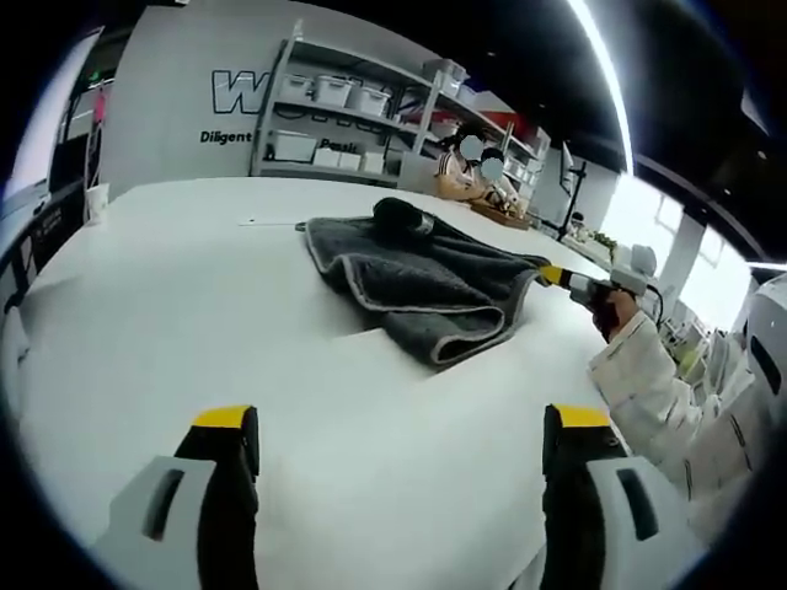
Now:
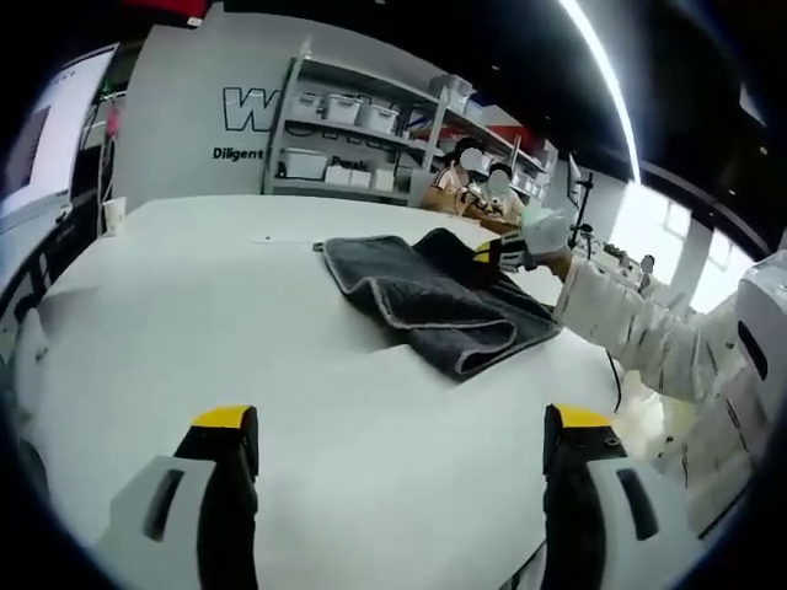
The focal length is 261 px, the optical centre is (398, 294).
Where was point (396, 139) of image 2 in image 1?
[387, 122]
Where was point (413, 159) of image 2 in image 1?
[404, 142]
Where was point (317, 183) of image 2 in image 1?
[306, 166]
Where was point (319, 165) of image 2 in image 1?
[308, 147]
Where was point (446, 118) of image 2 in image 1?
[439, 102]
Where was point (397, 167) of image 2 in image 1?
[387, 150]
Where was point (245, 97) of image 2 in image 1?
[234, 80]
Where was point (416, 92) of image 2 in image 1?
[409, 76]
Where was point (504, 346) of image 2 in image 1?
[490, 334]
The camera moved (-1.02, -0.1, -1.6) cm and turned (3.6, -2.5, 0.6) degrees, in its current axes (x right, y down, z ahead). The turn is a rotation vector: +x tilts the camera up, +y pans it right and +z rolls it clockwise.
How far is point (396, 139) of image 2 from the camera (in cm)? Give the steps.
Match in image 1: (387, 122)
Lens distortion: too large to triangulate
Estimated depth ≈ 217.1 cm
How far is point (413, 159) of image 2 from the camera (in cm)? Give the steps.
Match in image 1: (404, 142)
Lens distortion: too large to triangulate
Estimated depth ≈ 301.7 cm
